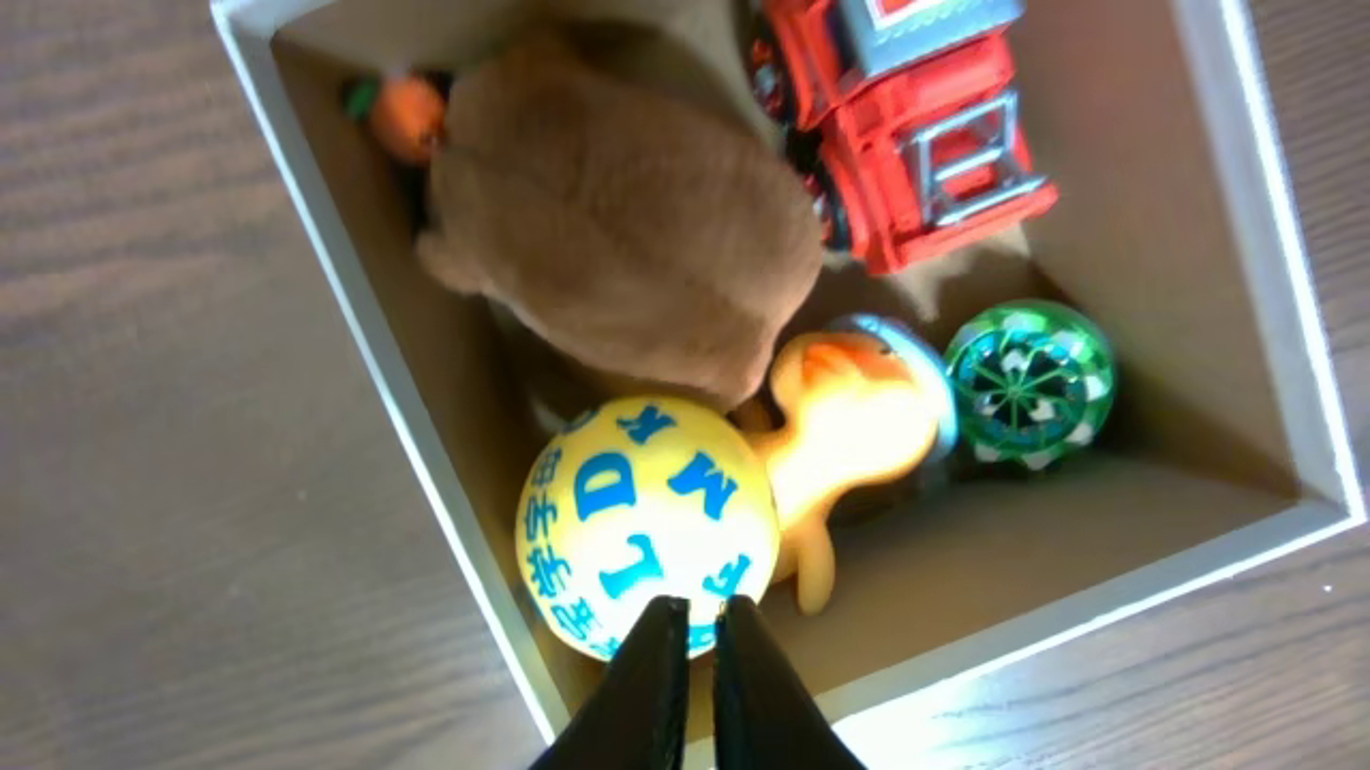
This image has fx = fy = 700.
Does the brown plush toy fit in 8 inches of space side to side? Yes
Order the red toy truck and the green ball by distance to the camera: which is closest? Answer in a sentence. The red toy truck is in front.
When you look at this picture and think about how far things are from the camera, which would you say is nearer, the brown plush toy or the yellow duck? Answer in a sentence. The brown plush toy is in front.
I'd like to know the distance between the yellow duck at (859, 428) and the green ball at (1034, 383). Tell me briefly. Approximately 2.8 inches.
